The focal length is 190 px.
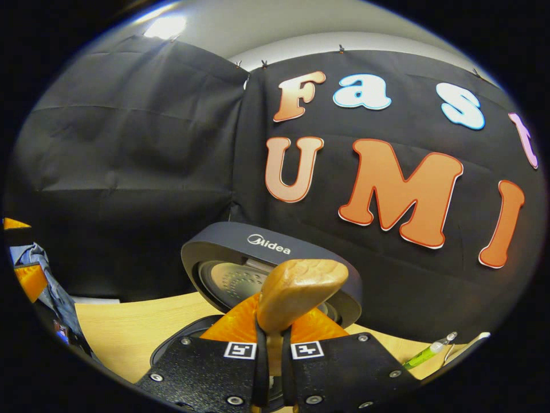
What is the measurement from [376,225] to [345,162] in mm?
266

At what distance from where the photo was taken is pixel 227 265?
0.183 m

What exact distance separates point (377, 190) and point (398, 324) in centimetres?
55.4

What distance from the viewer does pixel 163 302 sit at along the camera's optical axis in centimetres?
41.1

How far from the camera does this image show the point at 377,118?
0.506 metres

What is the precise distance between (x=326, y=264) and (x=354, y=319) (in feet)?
0.397

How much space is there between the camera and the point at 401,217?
474mm

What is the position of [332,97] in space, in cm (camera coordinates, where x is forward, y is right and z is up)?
(62.3, 24.4, 52.0)

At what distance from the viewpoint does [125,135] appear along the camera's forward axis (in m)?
0.641

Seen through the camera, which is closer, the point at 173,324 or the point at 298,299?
the point at 298,299

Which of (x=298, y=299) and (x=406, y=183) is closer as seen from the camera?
(x=298, y=299)

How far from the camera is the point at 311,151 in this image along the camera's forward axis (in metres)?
0.688

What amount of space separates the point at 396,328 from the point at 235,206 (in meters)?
1.031

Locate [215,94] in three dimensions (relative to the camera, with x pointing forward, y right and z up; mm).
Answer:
(919, -373, 803)

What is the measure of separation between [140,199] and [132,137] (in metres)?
0.381

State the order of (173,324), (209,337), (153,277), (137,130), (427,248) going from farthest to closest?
(153,277) → (137,130) → (427,248) → (173,324) → (209,337)

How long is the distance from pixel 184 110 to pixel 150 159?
0.378 metres

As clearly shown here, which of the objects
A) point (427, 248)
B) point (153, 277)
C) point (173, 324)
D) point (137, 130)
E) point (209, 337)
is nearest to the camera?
point (209, 337)

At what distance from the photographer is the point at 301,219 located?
71.5 centimetres

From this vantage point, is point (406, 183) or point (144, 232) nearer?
point (406, 183)

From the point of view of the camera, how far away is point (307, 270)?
0.261 feet

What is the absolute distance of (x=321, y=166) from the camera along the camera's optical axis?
0.662 m

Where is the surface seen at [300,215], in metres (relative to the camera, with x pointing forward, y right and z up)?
(0.718, 0.100, -0.042)
